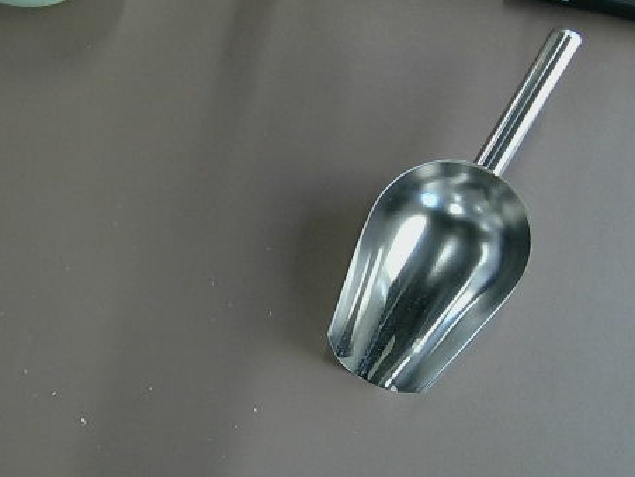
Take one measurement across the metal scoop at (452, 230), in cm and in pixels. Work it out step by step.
Actual span ≈ 24.1 cm
Edges: (367, 380), (567, 30)
Span in pixels = √((567 - 367)² + (380 - 30)²) = 403 px
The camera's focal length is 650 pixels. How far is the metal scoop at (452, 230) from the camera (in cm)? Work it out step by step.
Distance from the camera = focal length × actual span / span in pixels = 650 × 24.1 / 403 = 38.9 cm
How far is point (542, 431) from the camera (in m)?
0.416
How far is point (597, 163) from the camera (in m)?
0.432
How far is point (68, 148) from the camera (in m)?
0.450
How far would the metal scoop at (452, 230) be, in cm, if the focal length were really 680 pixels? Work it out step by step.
Distance from the camera = focal length × actual span / span in pixels = 680 × 24.1 / 403 = 40.7 cm
